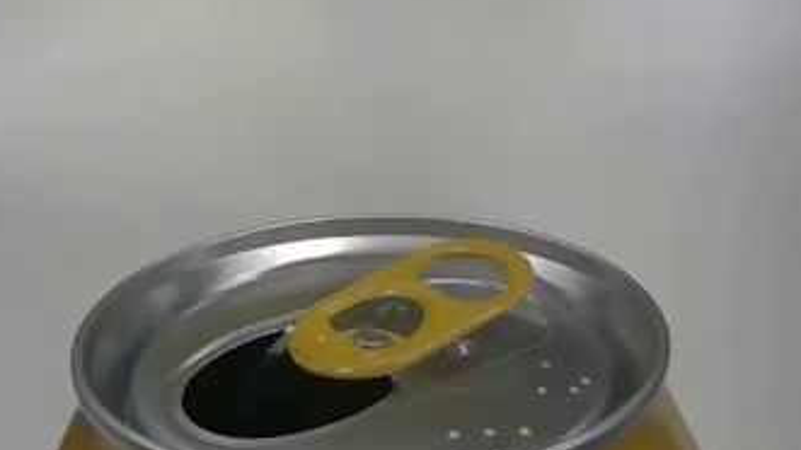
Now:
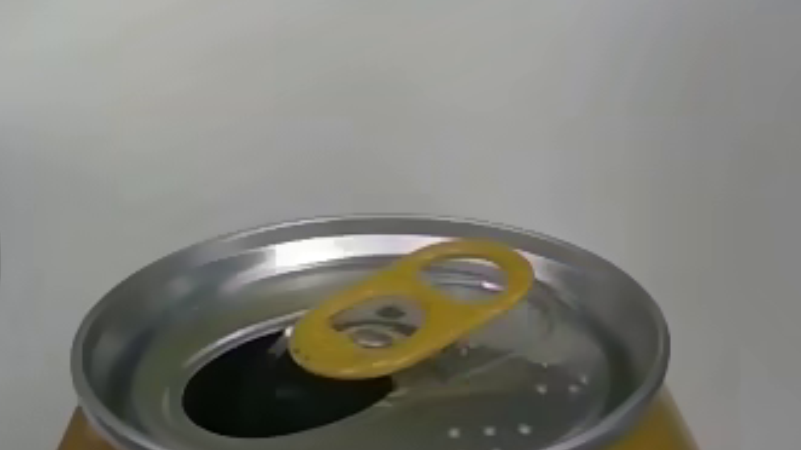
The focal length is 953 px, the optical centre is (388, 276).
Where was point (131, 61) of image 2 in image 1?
[135, 109]
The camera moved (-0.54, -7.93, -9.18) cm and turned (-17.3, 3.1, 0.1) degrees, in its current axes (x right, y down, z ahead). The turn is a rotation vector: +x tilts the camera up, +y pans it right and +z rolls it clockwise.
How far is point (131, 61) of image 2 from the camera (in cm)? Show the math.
Match in image 1: (135, 109)
Lens distortion: small
With the camera's turn undone = (135, 109) rotated by (17.3, -3.1, -0.1) degrees = (47, -220)
Shift in y = -220 − 61 = -281 px
Pixels from centre = -220 − 276 = -496 px
Depth = (focal length × move down − pixels from centre × move ahead) ÷ shift = (953 × (-7.93) − (-496) × (-9.18)) ÷ (-281) = (-7557.29 − 4553.28) ÷ (-281) = -12110.57 ÷ (-281) = 43.1 cm
